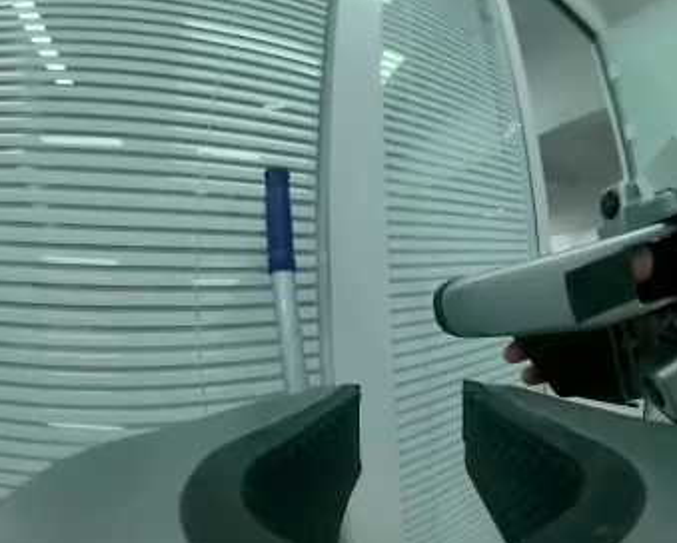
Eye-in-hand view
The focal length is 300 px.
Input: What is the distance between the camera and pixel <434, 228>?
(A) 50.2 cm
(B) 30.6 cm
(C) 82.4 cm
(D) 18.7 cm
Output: A
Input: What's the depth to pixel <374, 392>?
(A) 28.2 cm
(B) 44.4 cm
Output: B
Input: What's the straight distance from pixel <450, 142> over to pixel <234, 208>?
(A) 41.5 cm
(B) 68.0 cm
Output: A
